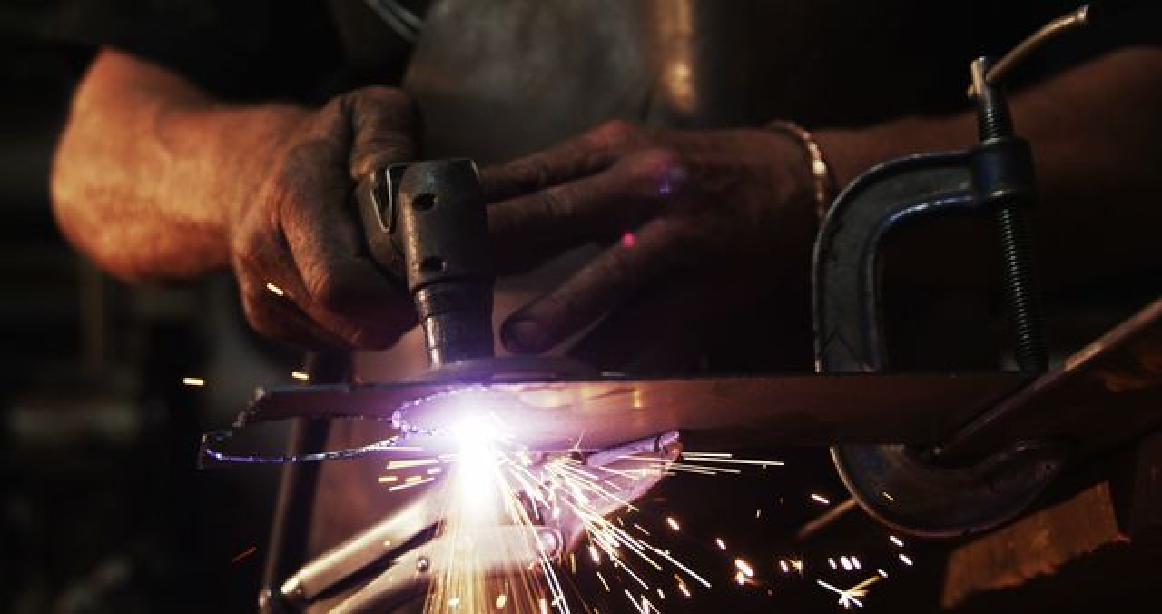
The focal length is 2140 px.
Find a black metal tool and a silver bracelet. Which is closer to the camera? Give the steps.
Black metal tool: pixel (436, 249), depth ≈ 101.7 cm
Silver bracelet: pixel (812, 162), depth ≈ 125.6 cm
Comparison: 101.7 < 125.6
Closer to the camera: black metal tool
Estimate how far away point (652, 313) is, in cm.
119.7
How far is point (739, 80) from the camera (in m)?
1.354
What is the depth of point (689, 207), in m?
1.189
